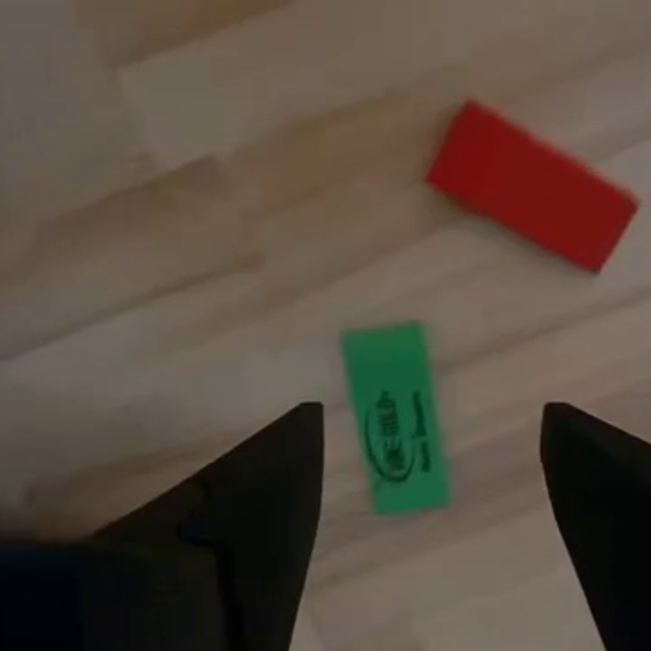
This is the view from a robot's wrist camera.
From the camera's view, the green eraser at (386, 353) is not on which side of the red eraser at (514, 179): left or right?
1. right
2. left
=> 1. right
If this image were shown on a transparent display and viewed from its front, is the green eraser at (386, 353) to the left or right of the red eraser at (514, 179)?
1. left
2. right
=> 1. left
